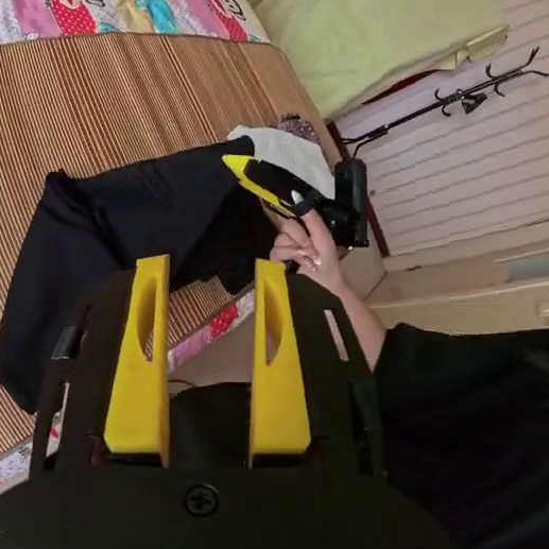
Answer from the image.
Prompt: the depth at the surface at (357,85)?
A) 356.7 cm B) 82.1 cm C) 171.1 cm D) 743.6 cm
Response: C

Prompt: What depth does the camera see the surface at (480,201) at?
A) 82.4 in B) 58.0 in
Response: A

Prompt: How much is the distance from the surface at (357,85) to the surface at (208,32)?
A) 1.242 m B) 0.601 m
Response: A

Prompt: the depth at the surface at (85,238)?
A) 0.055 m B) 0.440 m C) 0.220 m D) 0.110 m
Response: B

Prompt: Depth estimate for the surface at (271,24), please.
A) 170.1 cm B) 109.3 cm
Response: A

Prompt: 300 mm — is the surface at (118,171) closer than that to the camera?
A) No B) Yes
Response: A

